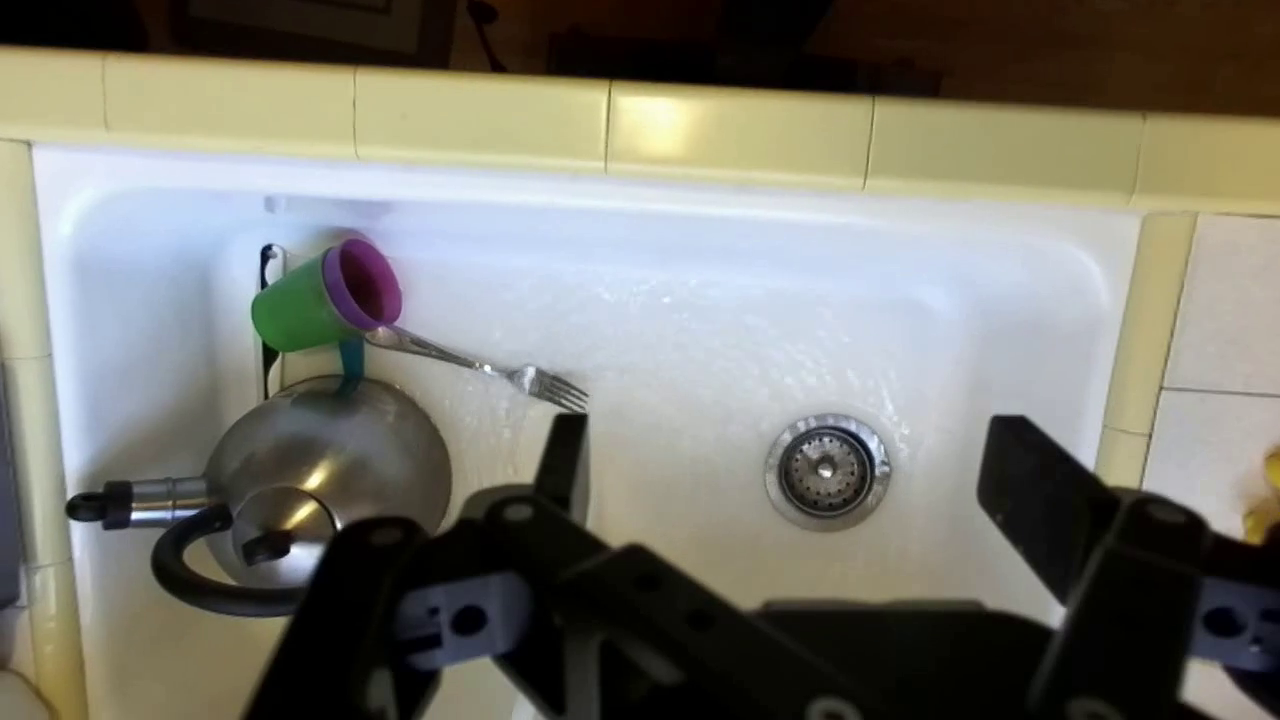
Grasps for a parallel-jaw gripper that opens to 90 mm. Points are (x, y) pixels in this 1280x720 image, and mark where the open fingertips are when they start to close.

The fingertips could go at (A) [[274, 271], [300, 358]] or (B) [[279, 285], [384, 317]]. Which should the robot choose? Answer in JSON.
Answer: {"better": "A", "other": "slips"}

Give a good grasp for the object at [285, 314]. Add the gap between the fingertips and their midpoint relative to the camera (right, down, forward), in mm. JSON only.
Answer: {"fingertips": [[292, 260], [370, 341]], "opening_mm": 89, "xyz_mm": [-258, -51, 604]}

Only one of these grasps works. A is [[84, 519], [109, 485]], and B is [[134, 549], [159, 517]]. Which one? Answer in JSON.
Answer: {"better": "A", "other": "misses"}

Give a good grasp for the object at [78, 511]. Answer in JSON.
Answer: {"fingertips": [[92, 524], [113, 488]]}

